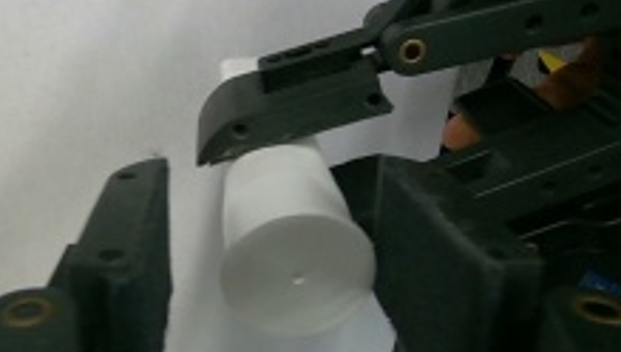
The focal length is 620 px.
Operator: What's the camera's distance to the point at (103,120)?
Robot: 0.200 m.
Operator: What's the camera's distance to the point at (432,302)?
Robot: 0.084 m.
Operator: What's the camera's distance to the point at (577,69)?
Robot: 0.161 m.
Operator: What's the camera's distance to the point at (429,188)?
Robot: 0.092 m.
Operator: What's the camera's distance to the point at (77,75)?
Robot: 0.200 m.
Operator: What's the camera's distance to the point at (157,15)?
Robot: 0.219 m.
